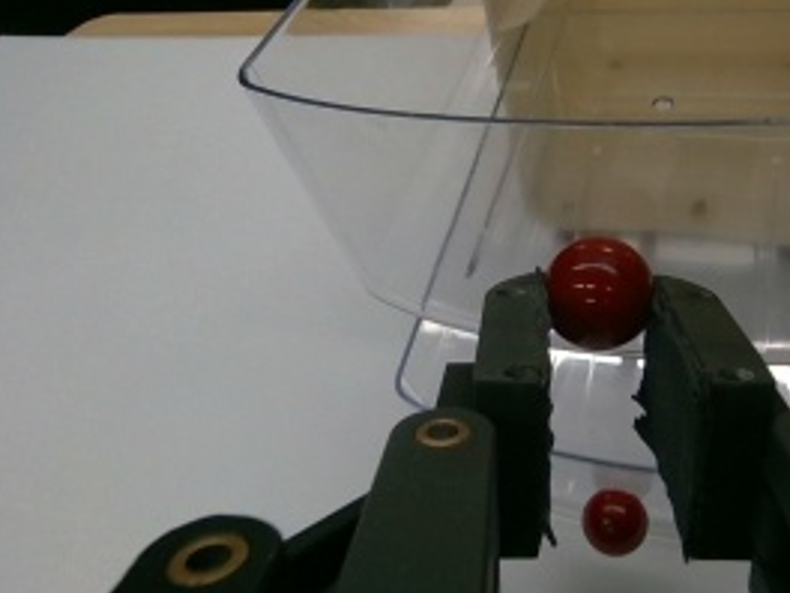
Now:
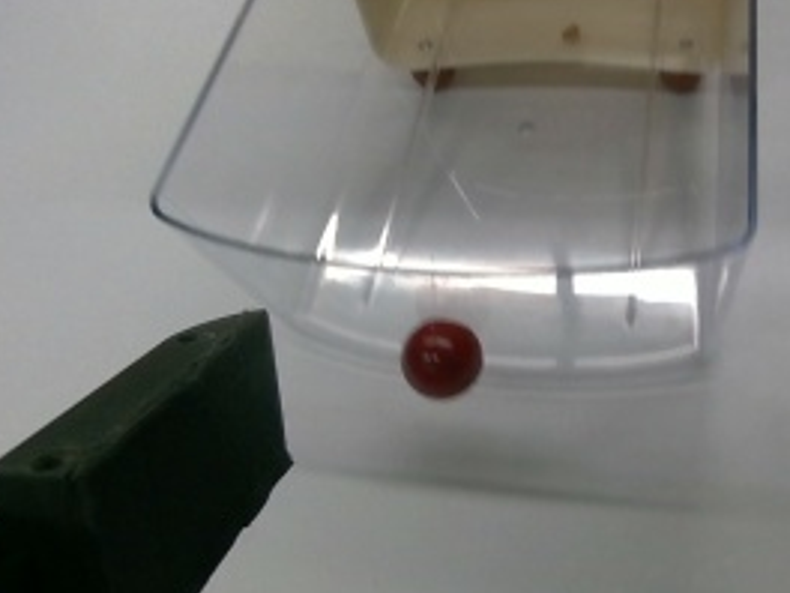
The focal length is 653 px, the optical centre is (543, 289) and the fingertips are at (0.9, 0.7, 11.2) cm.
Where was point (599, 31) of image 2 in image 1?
[724, 206]
